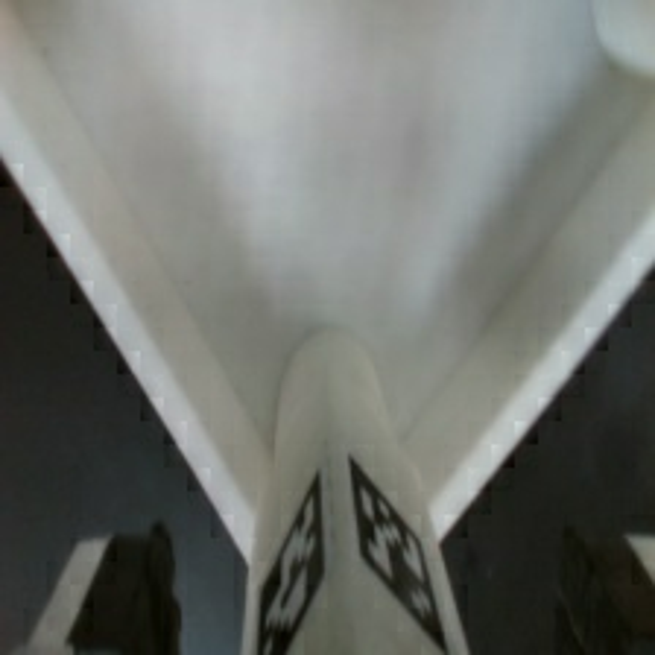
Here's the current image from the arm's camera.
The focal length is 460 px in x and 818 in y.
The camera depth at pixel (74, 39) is 11.9 centimeters.
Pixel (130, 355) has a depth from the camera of 10.7 centimeters.
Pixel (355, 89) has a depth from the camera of 12.7 centimeters.
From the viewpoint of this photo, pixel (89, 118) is 12.2 centimeters away.
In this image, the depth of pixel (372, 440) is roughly 10.5 centimeters.
